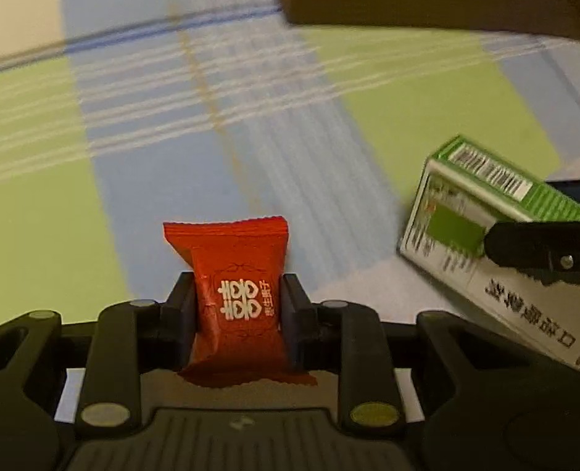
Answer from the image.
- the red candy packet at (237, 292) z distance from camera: 14.7 cm
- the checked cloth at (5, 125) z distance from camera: 20.8 cm
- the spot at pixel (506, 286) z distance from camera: 18.7 cm
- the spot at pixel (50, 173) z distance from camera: 20.7 cm
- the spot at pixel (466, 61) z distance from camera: 30.7 cm
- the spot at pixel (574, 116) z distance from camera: 32.0 cm
